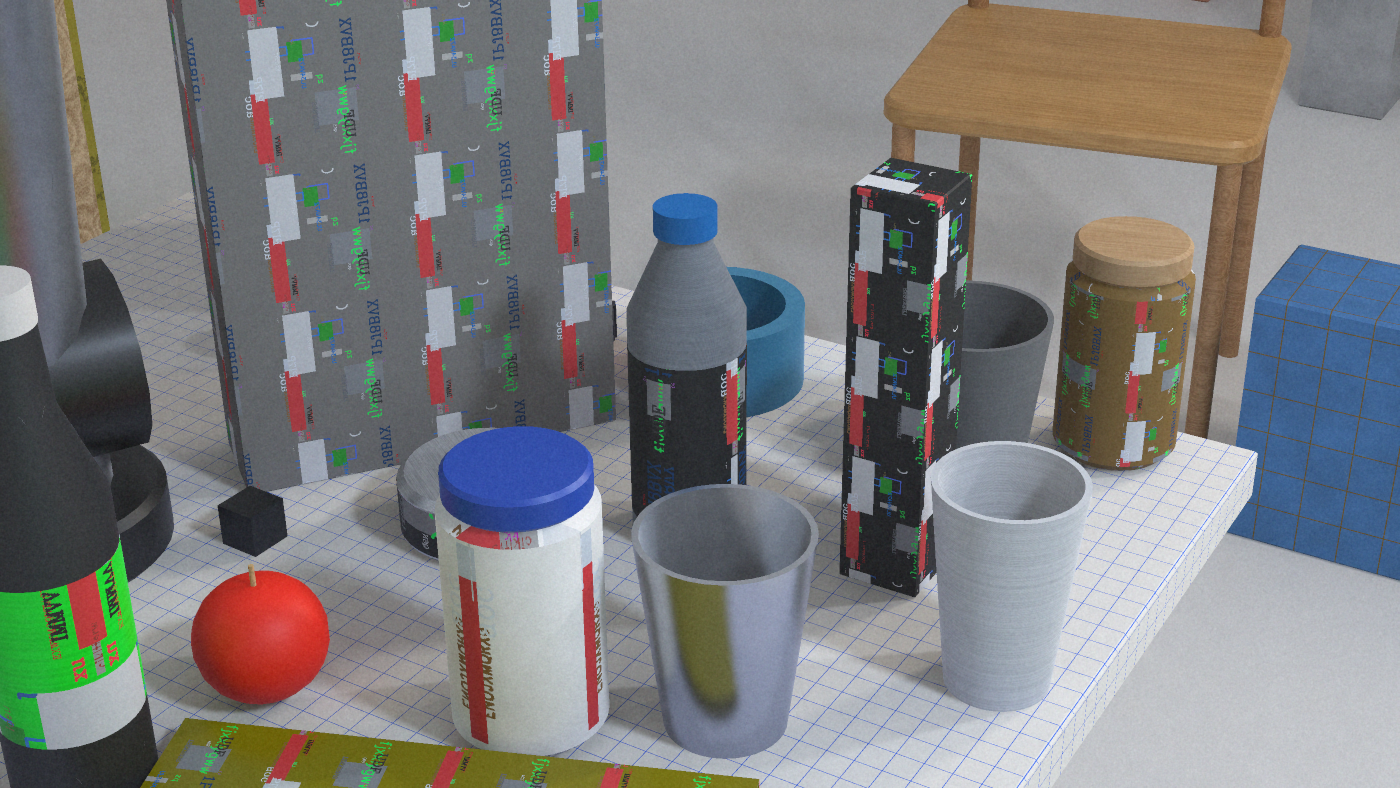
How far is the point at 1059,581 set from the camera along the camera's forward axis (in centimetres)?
84.3

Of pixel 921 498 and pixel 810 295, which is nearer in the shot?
pixel 921 498

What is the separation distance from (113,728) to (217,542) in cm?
20.7

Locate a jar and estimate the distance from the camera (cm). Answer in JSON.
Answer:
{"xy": [1124, 342], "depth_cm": 101.2}

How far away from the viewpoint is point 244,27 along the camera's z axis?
929 millimetres

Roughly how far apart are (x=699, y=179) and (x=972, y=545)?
100.57 inches

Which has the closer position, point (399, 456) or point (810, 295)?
point (399, 456)

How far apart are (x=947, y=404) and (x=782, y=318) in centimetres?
20.0

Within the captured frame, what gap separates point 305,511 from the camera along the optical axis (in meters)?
1.026

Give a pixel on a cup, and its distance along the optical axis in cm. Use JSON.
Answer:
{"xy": [1005, 567], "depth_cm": 83.0}

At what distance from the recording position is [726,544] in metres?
0.868

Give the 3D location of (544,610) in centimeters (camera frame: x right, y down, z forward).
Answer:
(-6.3, 8.7, 80.8)

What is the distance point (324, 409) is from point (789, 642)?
324 millimetres

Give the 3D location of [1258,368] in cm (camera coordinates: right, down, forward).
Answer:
(63.2, -2.9, 226.1)

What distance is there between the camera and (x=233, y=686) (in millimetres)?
861

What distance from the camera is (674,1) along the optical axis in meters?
4.200

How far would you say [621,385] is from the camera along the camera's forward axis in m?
1.143

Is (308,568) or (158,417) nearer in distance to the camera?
(308,568)

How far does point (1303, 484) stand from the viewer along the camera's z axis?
2293mm
